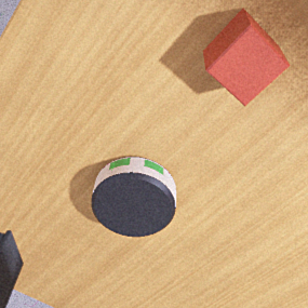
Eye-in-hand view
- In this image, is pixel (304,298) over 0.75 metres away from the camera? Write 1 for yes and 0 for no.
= 0
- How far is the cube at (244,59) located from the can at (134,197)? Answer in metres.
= 0.163
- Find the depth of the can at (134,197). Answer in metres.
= 0.379
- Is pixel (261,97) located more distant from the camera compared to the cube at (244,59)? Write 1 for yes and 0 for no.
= 1
